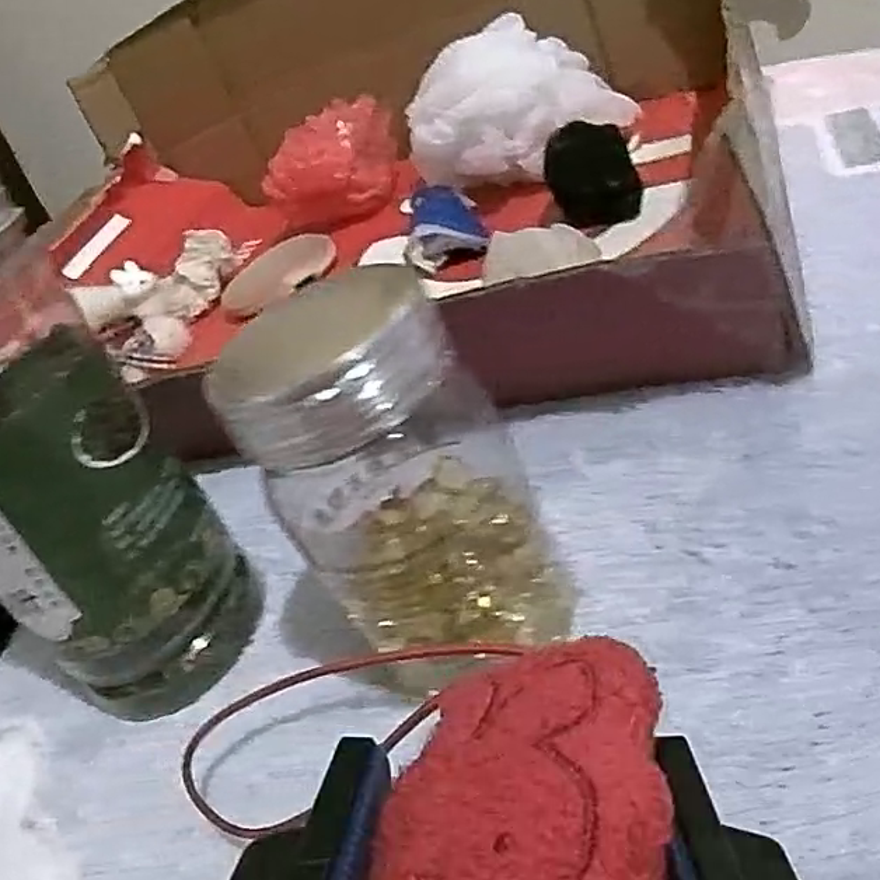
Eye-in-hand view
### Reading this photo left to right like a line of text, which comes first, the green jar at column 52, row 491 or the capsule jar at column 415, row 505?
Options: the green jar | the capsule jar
the green jar

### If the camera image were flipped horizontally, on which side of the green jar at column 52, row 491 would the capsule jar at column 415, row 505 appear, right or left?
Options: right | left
left

